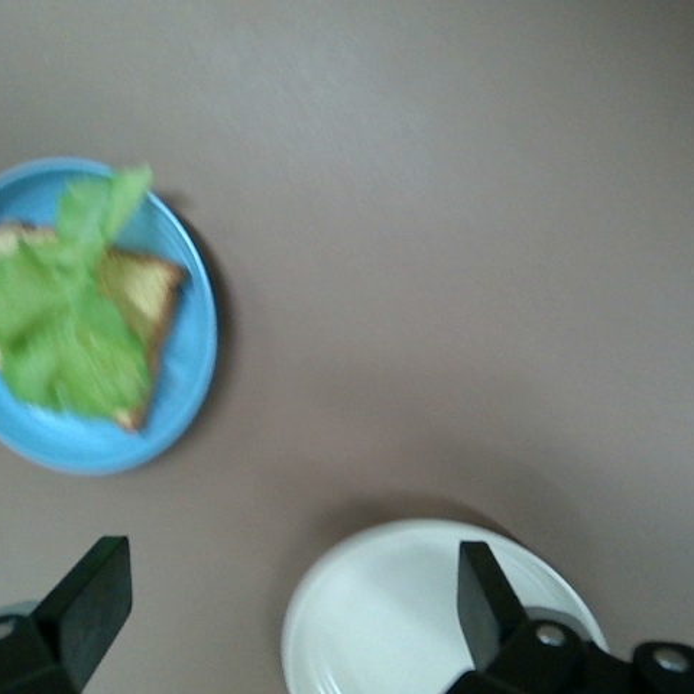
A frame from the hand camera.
How far to the side of the end effector does the lettuce at [58, 311] lie, in cm? Answer in JSON. Positive means left. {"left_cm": 15.6}
How much reach is still needed along the approach axis to get level with the blue plate at [185, 379], in cm? Answer in JSON. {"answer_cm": 20.0}
alignment move for the blue plate at [185, 379], in cm? Answer in JSON. Count left and up as positive. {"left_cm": 8.4, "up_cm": 1.8}
